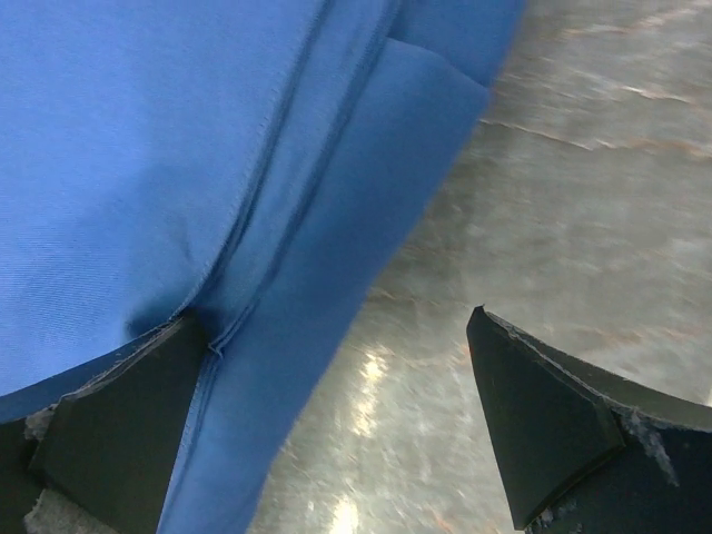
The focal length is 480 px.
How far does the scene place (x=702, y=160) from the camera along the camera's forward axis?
19.2 cm

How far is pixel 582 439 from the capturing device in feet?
0.271

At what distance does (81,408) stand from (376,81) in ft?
0.325

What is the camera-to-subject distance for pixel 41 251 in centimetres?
15.2

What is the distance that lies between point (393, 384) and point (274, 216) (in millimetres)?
123

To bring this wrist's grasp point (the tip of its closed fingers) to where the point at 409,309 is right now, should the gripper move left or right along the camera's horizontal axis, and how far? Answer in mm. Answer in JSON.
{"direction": "right", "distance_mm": 31}

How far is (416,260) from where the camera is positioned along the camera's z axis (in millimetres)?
211

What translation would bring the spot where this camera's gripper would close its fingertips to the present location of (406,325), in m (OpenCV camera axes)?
(0.030, 0.009, 0.068)

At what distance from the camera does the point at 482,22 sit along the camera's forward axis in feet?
0.439

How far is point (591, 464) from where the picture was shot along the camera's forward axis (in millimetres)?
80

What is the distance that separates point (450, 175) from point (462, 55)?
0.072m

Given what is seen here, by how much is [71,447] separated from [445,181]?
165 millimetres

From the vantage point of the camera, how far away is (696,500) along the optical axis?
5.8 cm

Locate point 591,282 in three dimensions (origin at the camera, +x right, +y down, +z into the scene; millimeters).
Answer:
(99, 6, 205)

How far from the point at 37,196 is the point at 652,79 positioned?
0.732 feet

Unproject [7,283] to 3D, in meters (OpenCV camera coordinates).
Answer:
(-0.118, 0.005, 0.157)

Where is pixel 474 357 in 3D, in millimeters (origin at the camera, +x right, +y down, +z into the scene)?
(36, 27, 146)

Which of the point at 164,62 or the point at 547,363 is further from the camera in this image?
the point at 164,62

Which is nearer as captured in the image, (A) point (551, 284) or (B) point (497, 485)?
(A) point (551, 284)

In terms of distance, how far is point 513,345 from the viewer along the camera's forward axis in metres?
0.114

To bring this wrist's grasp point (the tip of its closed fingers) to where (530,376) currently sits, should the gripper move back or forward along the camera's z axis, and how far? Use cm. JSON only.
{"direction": "back", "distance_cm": 4.5}

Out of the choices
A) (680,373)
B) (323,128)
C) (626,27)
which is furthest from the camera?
(680,373)

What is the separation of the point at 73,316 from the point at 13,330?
28 mm

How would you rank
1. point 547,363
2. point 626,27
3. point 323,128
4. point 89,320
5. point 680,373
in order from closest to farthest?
point 547,363, point 323,128, point 89,320, point 626,27, point 680,373

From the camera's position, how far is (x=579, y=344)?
8.33 inches

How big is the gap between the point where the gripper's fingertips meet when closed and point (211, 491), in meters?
0.078
